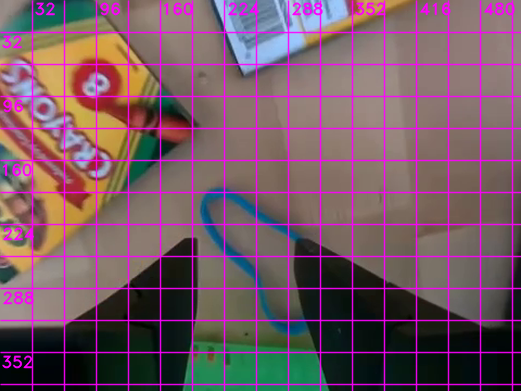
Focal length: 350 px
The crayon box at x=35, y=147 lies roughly 90 mm from the fingertips.
